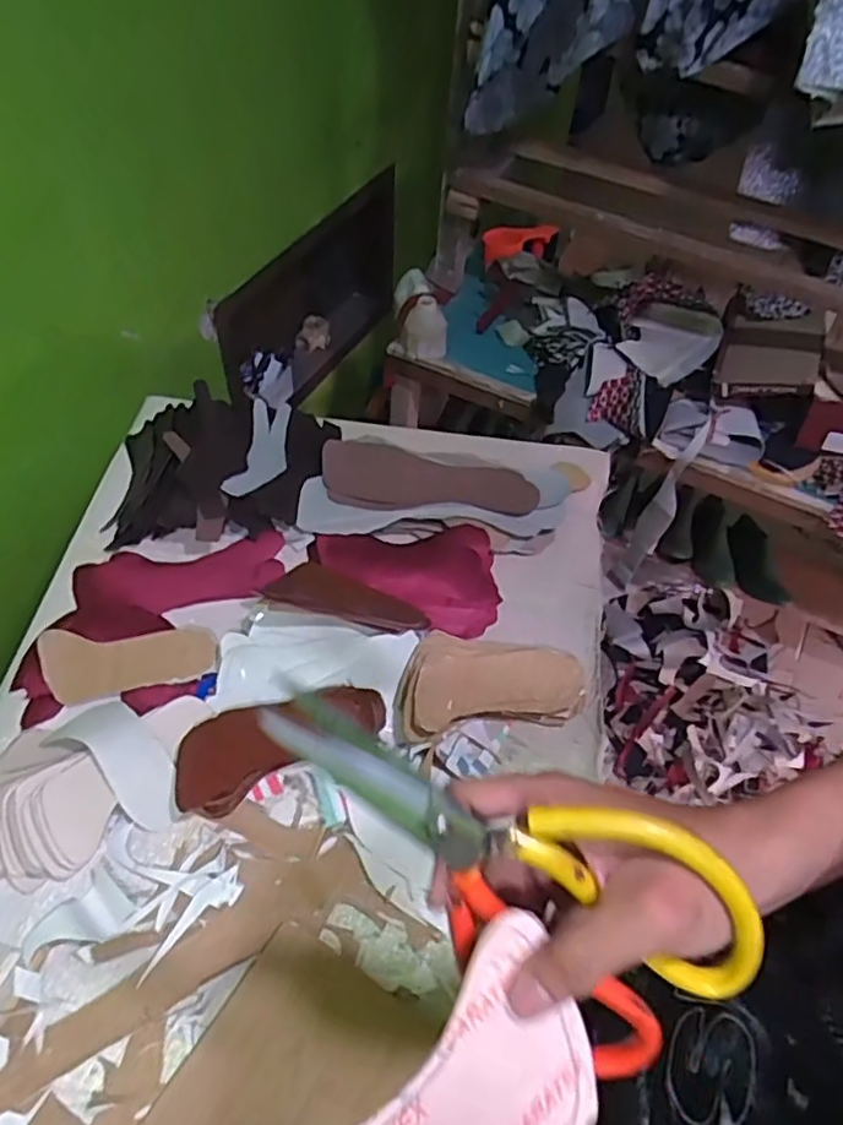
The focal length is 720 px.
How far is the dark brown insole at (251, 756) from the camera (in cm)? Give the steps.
Edges: (175, 803), (377, 692)
True span ≈ 22.0 cm
Span in pixels = √((377 - 175)² + (803 - 692)²) = 230 px
Distance = focal length × true span / span in pixels = 720 × 22.0 / 230 = 68.9 cm
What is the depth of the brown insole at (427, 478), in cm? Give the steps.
Edges: (321, 470), (539, 492)
True span ≈ 26.4 cm
Span in pixels = √((539 - 321)² + (492 - 470)²) = 219 px
Distance = focal length × true span / span in pixels = 720 × 26.4 / 219 = 86.8 cm
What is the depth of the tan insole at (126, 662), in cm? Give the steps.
Edges: (40, 667), (217, 666)
True span ≈ 17.7 cm
Span in pixels = √((217 - 40)² + (667 - 666)²) = 177 px
Distance = focal length × true span / span in pixels = 720 × 17.7 / 177 = 72.0 cm
